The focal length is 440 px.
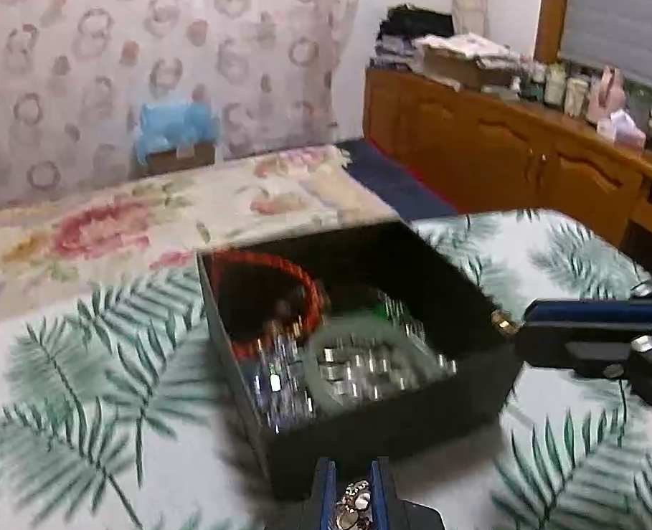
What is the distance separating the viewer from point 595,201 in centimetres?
120.2

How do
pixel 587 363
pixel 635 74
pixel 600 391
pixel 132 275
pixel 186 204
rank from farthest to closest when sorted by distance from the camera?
pixel 635 74 → pixel 186 204 → pixel 132 275 → pixel 600 391 → pixel 587 363

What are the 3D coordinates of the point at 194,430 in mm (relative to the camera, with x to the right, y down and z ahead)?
(-68, 81, 204)

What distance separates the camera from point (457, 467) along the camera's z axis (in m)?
0.188

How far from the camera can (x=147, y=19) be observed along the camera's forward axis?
1.616 m

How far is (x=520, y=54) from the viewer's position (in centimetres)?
164.2

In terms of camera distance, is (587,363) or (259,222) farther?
(259,222)

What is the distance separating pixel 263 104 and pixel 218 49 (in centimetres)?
36.1

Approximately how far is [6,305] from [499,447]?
3.093 ft

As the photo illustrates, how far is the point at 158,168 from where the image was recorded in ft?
5.711

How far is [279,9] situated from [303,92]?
452 mm

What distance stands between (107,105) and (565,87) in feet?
6.265

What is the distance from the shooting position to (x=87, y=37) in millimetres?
1518

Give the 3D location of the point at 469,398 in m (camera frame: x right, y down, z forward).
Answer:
(0.065, 0.058, 0.184)

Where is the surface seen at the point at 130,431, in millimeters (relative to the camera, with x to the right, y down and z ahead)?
(-103, 81, 201)

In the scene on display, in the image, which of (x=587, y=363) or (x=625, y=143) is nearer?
(x=587, y=363)

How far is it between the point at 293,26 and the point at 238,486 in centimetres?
212.4

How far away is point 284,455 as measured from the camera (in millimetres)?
150

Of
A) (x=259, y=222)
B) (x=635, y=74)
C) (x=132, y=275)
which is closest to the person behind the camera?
(x=132, y=275)

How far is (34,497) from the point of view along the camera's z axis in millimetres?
161

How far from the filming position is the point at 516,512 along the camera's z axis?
0.165 meters

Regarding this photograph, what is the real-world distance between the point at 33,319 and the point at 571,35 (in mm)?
2112

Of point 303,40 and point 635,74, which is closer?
point 635,74
